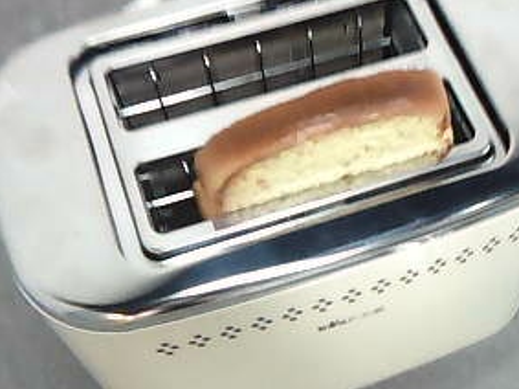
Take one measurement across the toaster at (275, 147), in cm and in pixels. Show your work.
Physical size ~ 22.4 cm
Edge pixels: (169, 0), (429, 360)
Apparent size = sqrt((429 - 169)**2 + (360 - 0)**2) = 444 px
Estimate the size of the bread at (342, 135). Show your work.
Physical size ~ 10.0 cm
Edge pixels: (197, 178), (448, 104)
Apparent size = sqrt((448 - 197)**2 + (178 - 104)**2) = 262 px
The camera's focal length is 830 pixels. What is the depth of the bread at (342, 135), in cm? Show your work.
Distance = focal length * physical size / apparent size = 830 * 10.0 / 262 = 31.7 cm
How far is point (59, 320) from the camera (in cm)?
31.8
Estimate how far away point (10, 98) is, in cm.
34.7
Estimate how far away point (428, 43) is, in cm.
37.0
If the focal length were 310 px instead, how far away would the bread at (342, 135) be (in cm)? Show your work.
Distance = focal length * physical size / apparent size = 310 * 10.0 / 262 = 11.8 cm
